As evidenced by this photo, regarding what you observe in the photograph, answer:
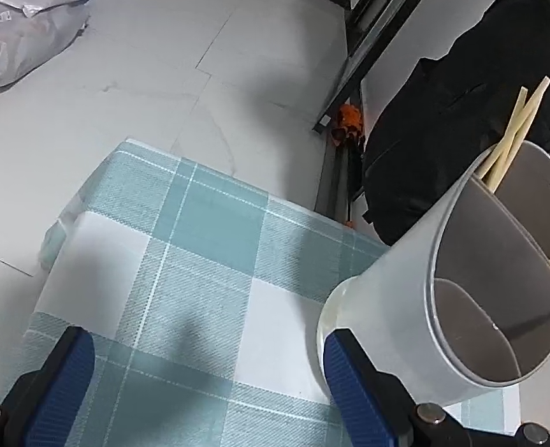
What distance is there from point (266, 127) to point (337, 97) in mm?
223

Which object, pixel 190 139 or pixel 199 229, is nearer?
pixel 199 229

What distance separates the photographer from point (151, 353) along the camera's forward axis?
0.201 metres

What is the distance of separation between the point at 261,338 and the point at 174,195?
0.376 feet

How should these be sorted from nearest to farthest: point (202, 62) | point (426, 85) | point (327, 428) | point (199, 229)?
point (327, 428)
point (199, 229)
point (426, 85)
point (202, 62)

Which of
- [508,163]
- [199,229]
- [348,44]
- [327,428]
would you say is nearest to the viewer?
[508,163]

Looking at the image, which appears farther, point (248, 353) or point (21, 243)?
point (21, 243)

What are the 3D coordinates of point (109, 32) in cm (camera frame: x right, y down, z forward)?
(-47.8, -59.1, 101.4)

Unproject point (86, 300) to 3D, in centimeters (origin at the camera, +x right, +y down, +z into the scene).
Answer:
(-10.4, 4.3, 19.8)

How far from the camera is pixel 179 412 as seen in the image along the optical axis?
0.191 meters

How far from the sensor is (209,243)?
261 millimetres

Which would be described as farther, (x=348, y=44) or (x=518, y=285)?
(x=348, y=44)

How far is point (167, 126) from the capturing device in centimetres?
89.8

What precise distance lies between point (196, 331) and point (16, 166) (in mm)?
657

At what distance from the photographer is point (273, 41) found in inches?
55.69

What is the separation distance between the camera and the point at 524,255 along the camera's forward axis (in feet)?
0.621

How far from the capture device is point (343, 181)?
1.013 m

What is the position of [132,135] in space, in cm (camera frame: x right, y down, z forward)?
(-31.8, -20.3, 83.3)

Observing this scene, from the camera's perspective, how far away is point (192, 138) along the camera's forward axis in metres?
0.914

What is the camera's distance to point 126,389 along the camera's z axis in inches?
7.21

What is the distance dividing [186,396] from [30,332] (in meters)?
0.092

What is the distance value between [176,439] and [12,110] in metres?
0.840

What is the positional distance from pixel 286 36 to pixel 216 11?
304mm
